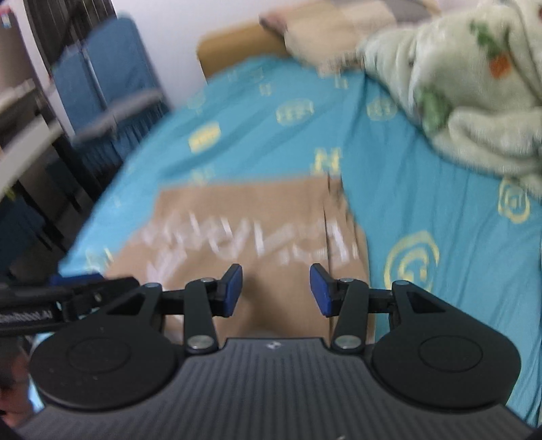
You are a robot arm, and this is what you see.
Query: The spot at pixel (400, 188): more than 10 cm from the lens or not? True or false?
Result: True.
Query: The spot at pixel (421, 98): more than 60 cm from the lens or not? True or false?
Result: False.
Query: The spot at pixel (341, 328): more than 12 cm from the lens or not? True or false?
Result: False.
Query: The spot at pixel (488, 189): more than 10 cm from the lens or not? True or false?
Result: True.
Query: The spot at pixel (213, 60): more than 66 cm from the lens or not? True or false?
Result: True.
